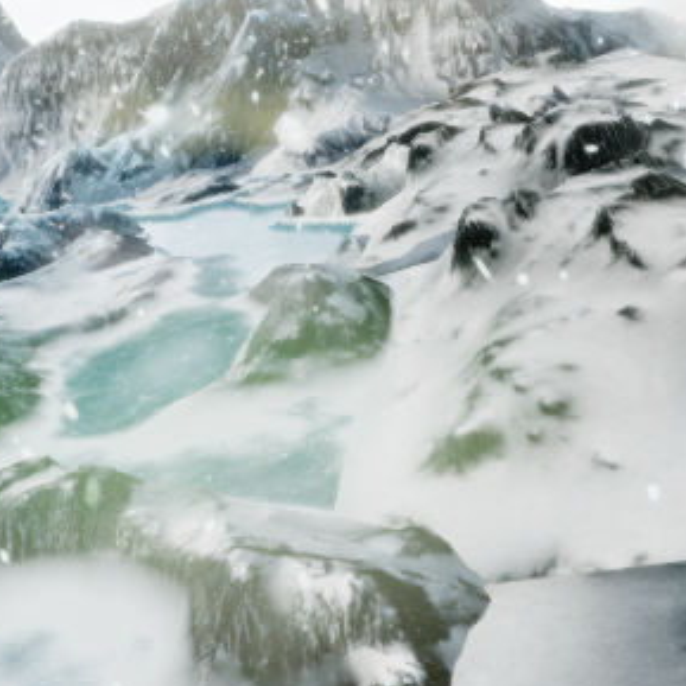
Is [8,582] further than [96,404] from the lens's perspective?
No

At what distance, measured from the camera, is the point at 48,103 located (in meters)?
24.3

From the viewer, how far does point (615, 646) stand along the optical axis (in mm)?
3380

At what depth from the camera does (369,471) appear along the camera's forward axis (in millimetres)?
5124

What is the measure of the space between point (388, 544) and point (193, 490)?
1.41 metres

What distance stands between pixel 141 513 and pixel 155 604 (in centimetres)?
59

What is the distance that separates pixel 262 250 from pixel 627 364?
750 cm

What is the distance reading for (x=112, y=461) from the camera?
19.2 ft

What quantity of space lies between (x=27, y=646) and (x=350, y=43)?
61.8 ft

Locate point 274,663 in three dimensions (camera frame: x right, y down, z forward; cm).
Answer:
(-34, 133, 360)

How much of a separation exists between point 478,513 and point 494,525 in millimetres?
116

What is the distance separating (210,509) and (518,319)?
8.34 feet

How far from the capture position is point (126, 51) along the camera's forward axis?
24.2 meters

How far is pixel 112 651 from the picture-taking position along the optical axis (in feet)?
13.8

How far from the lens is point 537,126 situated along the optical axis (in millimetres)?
9190

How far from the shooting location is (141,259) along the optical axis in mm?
11014

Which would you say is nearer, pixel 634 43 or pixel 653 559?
pixel 653 559

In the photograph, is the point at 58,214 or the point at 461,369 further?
the point at 58,214

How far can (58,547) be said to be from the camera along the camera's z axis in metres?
4.58

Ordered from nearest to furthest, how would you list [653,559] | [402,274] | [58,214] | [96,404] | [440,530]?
[653,559] < [440,530] < [96,404] < [402,274] < [58,214]

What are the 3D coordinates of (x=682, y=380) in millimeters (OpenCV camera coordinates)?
(1714, 138, 4522)

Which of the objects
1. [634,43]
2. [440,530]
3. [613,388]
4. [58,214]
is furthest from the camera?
[634,43]

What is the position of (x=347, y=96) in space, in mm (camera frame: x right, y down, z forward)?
(129, -6186, 18641)
